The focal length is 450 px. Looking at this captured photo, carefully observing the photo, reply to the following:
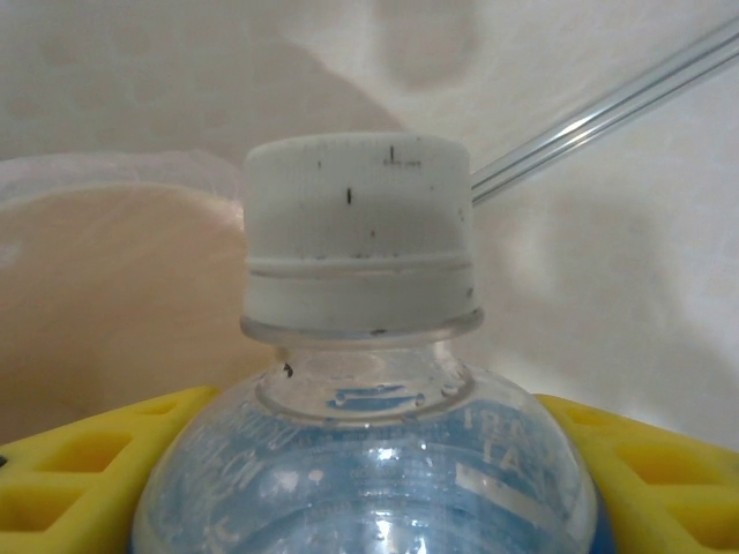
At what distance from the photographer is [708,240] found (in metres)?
0.506

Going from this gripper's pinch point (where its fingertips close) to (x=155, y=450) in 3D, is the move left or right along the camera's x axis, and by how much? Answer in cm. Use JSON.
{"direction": "left", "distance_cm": 3.4}

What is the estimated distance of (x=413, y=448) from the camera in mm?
66

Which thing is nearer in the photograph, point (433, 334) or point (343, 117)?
point (433, 334)

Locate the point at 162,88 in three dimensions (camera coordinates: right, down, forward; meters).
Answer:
(-0.166, -0.151, 0.363)

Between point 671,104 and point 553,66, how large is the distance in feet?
0.615

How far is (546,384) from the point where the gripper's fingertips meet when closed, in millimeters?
564

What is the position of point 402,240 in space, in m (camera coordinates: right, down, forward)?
(0.005, -0.005, 0.072)

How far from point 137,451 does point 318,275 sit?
38mm

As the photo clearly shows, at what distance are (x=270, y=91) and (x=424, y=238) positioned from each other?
372 millimetres

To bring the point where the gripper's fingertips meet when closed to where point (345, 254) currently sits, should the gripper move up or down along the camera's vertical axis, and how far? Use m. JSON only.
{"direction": "up", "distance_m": 0.033}

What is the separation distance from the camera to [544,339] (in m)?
0.602

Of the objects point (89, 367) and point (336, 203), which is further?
point (89, 367)

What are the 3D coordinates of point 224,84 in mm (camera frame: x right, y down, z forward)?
(-120, -159, 375)

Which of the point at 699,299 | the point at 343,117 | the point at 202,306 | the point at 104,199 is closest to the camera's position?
the point at 104,199

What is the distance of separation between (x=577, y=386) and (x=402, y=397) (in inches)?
22.76

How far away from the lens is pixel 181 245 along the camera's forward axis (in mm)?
240

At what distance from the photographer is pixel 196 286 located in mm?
278

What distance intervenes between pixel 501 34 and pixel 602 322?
0.362 metres

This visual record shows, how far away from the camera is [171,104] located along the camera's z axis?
38.0 centimetres

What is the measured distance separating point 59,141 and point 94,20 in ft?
0.446

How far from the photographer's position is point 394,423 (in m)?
0.069

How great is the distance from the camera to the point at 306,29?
0.347 metres

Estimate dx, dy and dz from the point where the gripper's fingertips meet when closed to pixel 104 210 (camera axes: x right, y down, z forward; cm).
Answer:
(-10.9, -5.6, 8.9)

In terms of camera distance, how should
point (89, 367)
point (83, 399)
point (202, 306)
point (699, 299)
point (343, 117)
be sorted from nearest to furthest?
point (202, 306) → point (89, 367) → point (83, 399) → point (343, 117) → point (699, 299)

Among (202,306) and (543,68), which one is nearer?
(202,306)

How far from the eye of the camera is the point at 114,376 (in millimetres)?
346
